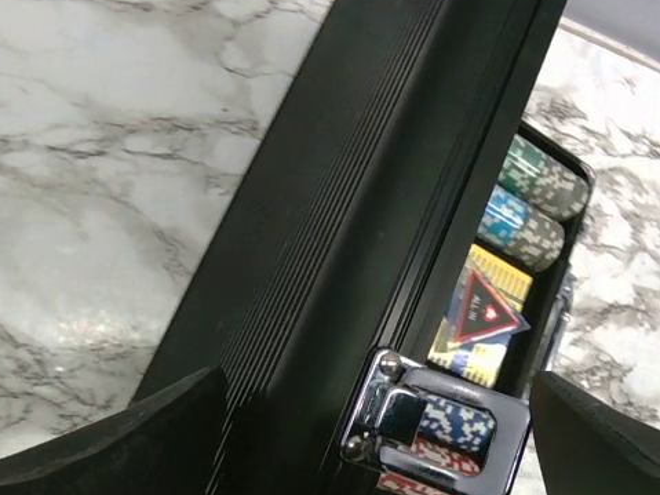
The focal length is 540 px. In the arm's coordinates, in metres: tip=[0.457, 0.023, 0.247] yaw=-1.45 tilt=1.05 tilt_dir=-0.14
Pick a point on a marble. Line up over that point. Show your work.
Marble: at (116, 106)
Spot straight below the gripper: (377, 384)
Error right in the picture: about -0.090 m
Error up in the picture: about 0.171 m
Picture right, in the arm's axes = (cos(yaw), sin(yaw)) = (cos(-1.45), sin(-1.45)) = (0.121, -0.993)
Picture up, in the arm's axes = (-sin(yaw), cos(yaw)) = (0.993, 0.121)
Move = error right * picture right + error up * picture up = -0.090 * (0.121, -0.993) + 0.171 * (0.993, 0.121) = (0.159, 0.110) m
New position = tip + move = (0.457, 0.023) + (0.159, 0.110) = (0.616, 0.133) m
Distance to move = sqrt(0.159^2 + 0.110^2) = 0.193 m
Lined up before moving (within 0.02 m)? 0.193 >= 0.02, so no
